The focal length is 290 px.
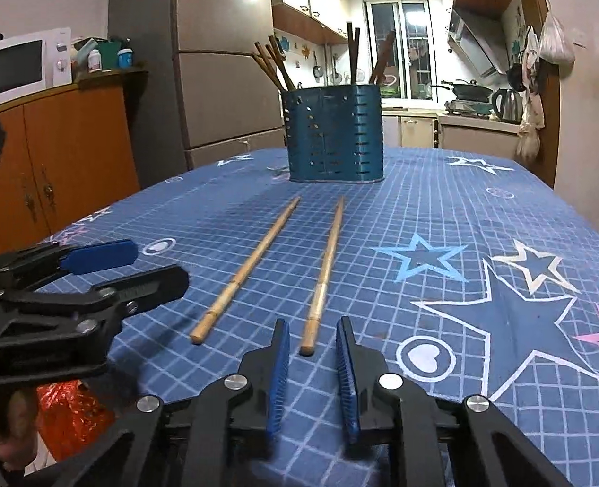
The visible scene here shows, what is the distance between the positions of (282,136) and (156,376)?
1.330m

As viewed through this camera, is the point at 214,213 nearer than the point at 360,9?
Yes

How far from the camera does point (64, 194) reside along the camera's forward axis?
2.324ft

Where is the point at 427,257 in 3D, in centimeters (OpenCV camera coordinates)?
(9.1, 1.0, 19.5)

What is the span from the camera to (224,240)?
0.260 meters

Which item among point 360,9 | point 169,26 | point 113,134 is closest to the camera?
point 169,26

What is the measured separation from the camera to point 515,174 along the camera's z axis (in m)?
0.422

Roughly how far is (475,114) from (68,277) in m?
2.207

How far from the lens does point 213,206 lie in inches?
14.45

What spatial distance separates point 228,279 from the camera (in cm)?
19.8

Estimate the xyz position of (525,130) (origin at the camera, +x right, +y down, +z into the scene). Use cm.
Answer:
(104.3, -53.6, 97.8)

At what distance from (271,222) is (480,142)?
1.451 metres

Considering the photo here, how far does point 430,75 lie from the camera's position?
274.2 cm

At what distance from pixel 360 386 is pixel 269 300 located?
100mm

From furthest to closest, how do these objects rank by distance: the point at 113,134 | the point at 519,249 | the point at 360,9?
the point at 360,9 → the point at 113,134 → the point at 519,249

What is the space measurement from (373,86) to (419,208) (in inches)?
7.31

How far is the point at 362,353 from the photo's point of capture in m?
0.094

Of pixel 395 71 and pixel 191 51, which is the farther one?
pixel 395 71

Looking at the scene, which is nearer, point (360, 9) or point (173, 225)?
point (173, 225)

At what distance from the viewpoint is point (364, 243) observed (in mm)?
225

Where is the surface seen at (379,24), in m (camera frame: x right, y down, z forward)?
(0.924, -2.624, 2.654)

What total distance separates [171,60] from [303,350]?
1.033 m

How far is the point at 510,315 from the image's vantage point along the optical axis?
127 mm
